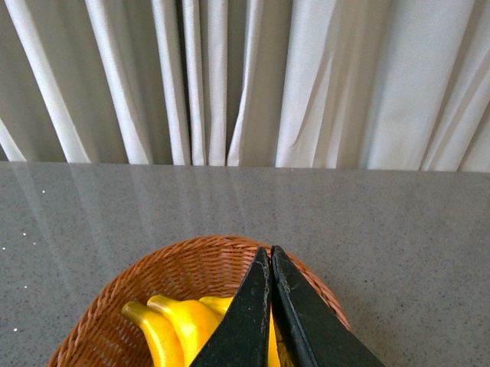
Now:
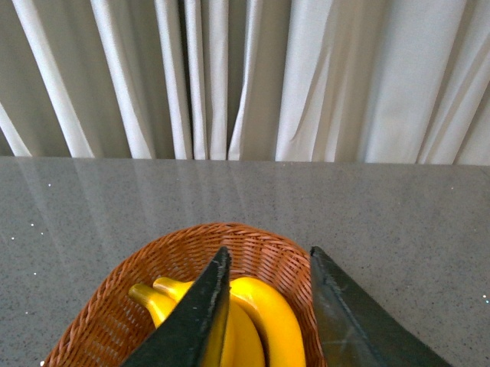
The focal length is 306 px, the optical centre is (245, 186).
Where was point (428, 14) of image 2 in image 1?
[433, 18]
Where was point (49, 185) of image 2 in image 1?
[43, 192]
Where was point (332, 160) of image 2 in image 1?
[334, 166]
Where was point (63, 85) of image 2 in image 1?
[57, 89]
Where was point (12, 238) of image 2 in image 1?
[3, 248]
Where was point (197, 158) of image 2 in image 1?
[195, 164]
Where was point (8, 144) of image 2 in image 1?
[2, 148]
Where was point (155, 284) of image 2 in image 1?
[149, 303]
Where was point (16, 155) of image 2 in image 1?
[10, 160]
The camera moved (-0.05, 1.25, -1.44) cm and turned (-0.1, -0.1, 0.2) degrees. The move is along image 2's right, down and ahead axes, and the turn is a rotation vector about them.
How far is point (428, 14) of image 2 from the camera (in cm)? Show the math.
Same point in image 1: (433, 18)
Lens distortion: small
Without the rotation = (433, 18) rotated by (0.1, 0.1, -0.2) degrees = (433, 16)
Parallax in x = 433 - 428 = 5 px, too small to triangulate
Depth ≈ 45.0 cm
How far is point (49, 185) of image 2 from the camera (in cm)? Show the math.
Same point in image 1: (43, 192)
Lens distortion: small
Without the rotation = (43, 192) rotated by (0.1, 0.1, -0.2) degrees = (44, 192)
Parallax in y = 192 - 185 = 7 px, too small to triangulate
Depth ≈ 56.1 cm
